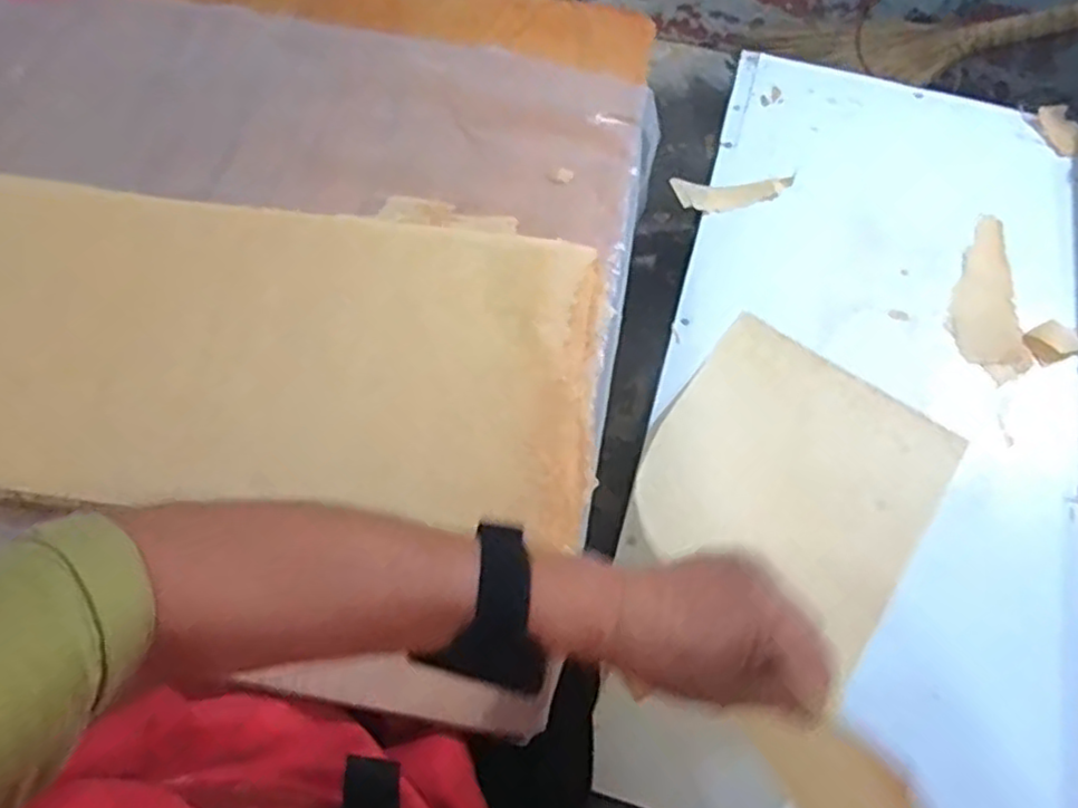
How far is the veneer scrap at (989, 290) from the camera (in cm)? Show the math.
Edge pixels: (978, 220), (1014, 378)
Real span: about 18.2 cm
Span in pixels = sqrt((1014 - 978)^2 + (378 - 220)^2) = 162 px
Focal length: about 750 px
Distance = focal length * real span / span in pixels = 750 * 18.2 / 162 = 84.3 cm
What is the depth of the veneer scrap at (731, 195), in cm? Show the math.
Edge pixels: (669, 183), (793, 182)
Real span: about 14.9 cm
Span in pixels = sqrt((793 - 669)^2 + (183 - 182)^2) = 124 px
Distance = focal length * real span / span in pixels = 750 * 14.9 / 124 = 90.1 cm
